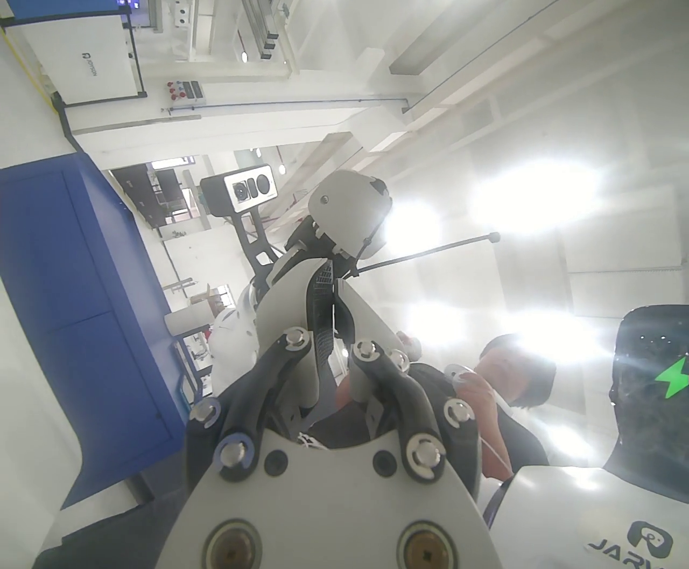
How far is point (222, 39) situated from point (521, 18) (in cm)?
482.2

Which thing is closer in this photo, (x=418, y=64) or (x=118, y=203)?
(x=118, y=203)

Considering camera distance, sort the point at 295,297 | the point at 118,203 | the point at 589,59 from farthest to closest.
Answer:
the point at 589,59, the point at 118,203, the point at 295,297

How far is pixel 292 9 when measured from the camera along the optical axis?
12.015 feet

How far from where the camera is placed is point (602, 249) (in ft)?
12.045

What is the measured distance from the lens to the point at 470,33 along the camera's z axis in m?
3.682

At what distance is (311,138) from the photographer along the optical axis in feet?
15.744

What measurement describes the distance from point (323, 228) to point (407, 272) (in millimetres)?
6822

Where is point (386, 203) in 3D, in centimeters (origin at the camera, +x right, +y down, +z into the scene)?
(3.4, -5.2, 16.6)

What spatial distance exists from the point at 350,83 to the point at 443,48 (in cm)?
168.3

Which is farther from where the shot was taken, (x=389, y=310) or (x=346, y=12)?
(x=389, y=310)

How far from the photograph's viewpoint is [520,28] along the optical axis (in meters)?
3.024

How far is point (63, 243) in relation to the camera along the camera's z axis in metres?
0.438

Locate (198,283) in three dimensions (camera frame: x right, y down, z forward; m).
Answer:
(-3.827, -0.012, 7.148)

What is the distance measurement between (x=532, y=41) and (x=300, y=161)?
5.161 metres

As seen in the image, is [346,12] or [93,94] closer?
[93,94]

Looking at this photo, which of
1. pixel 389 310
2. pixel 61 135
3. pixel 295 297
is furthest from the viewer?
pixel 389 310

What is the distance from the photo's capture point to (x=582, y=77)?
10.374ft

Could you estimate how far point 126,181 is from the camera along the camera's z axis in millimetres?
4726

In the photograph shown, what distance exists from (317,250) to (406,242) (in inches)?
261.44

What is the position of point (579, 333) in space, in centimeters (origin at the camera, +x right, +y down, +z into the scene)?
(423.0, 85.1, 421.7)

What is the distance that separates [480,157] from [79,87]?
238.01 inches

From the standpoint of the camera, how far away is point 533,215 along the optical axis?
4.291m
